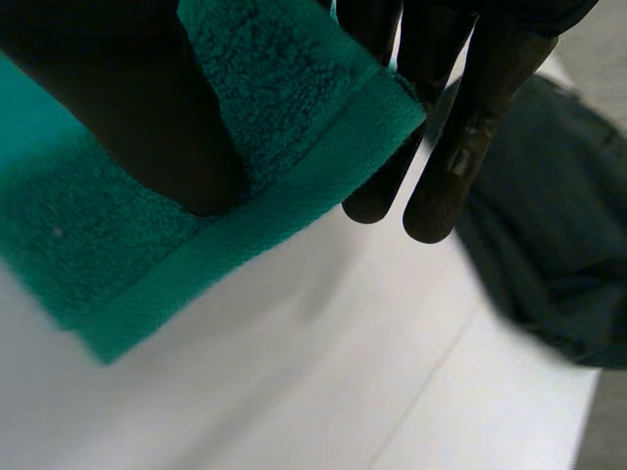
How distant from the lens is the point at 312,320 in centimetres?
19.3

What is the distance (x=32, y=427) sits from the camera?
0.437ft

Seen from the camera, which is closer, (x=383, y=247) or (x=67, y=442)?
(x=67, y=442)

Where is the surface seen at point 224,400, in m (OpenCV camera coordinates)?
(-0.036, 0.072, 0.163)

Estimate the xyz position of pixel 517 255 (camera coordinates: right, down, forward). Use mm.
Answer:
(135, 15, 250)

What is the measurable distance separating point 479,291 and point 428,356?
6.9cm

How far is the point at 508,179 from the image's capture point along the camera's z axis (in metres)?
0.247

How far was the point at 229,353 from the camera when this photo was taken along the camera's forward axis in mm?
168

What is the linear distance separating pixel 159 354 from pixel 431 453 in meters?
0.154

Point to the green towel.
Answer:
[285, 165]

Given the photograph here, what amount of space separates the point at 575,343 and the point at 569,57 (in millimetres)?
474

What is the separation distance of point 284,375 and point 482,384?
0.141 meters

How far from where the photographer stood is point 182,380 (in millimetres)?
157

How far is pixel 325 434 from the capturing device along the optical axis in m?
0.181

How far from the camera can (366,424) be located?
19.2 centimetres

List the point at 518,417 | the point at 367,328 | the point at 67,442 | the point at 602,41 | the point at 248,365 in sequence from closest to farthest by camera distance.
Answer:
1. the point at 67,442
2. the point at 248,365
3. the point at 367,328
4. the point at 518,417
5. the point at 602,41

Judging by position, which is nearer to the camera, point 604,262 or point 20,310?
point 20,310

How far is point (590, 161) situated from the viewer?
0.805 feet
